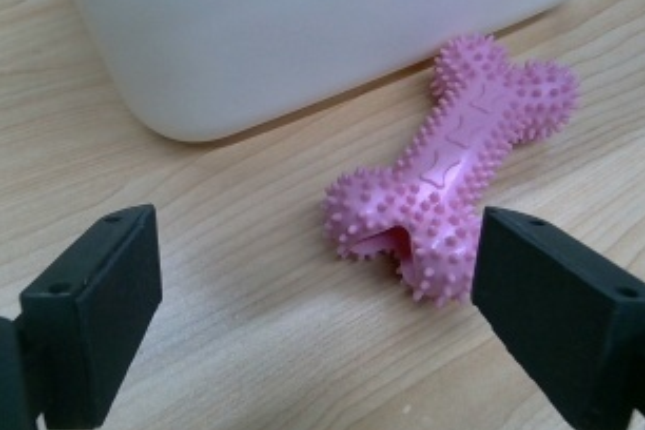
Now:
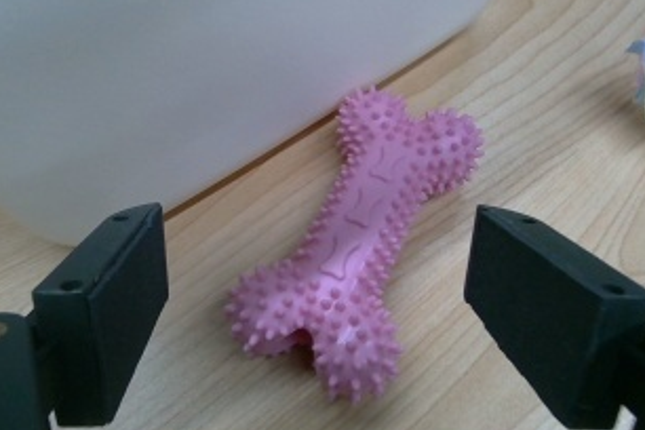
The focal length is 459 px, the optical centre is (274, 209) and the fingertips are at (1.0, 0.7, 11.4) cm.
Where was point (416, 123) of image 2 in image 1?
[517, 68]
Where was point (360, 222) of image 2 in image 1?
[461, 143]
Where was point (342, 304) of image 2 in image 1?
[442, 207]
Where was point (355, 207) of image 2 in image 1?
[456, 130]
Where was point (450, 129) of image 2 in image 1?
[551, 76]
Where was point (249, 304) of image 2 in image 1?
[353, 195]
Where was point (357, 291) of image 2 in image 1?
[456, 199]
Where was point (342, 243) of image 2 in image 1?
[443, 158]
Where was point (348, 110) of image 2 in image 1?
[450, 51]
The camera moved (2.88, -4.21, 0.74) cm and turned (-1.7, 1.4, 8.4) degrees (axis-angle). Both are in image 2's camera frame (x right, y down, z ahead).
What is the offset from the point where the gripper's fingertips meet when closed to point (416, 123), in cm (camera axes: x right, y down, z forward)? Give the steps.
Match in image 1: (517, 68)
Lens distortion: small
Without the rotation = (517, 68) rotated by (1.7, -1.4, -8.4) degrees = (481, 22)
Disparity in y = 22 - 123 = -101 px
Pixels from centre = 22 - 209 = -187 px
Depth = (focal length × move down - pixels from centre × move ahead) / disparity = (459 × (-4.21) - (-187) × 0.74) / (-101) = (-1932.39 - (-138.38)) / (-101) = -1794.01 / (-101) = 17.8 cm
Right of the camera = (x - centre x) × depth / focal length = (416 - 274) × 17.8 / 459 = 5.5 cm
Down from the camera = (y - centre y) × depth / focal length = (123 - 209) × 17.8 / 459 = -3.3 cm
From the fingertips = (right, down, depth) - fingertips = (5.5, -3.3, 17.8) - (1.0, 0.7, 11.4) = (4.5, -4.0, 6.4) cm
Is that point where the fingertips would close? no
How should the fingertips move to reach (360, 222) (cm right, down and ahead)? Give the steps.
Match in image 1: (461, 143)
Lens distortion: small
Without the rotation = (461, 143) rotated by (1.7, -1.4, -8.4) degrees = (437, 104)
Disparity in y = 104 - 222 = -118 px
Pixels from centre = 104 - 209 = -105 px
Depth = (focal length × move down - pixels from centre × move ahead) / disparity = (459 × (-4.21) - (-105) × 0.74) / (-118) = (-1932.39 - (-77.7)) / (-118) = -1854.69 / (-118) = 15.7 cm
Right of the camera = (x - centre x) × depth / focal length = (360 - 274) × 15.7 / 459 = 2.9 cm
Down from the camera = (y - centre y) × depth / focal length = (222 - 209) × 15.7 / 459 = 0.4 cm
From the fingertips = (right, down, depth) - fingertips = (2.9, 0.4, 15.7) - (1.0, 0.7, 11.4) = (1.9, -0.3, 4.3) cm
Is that point where the fingertips would close? no
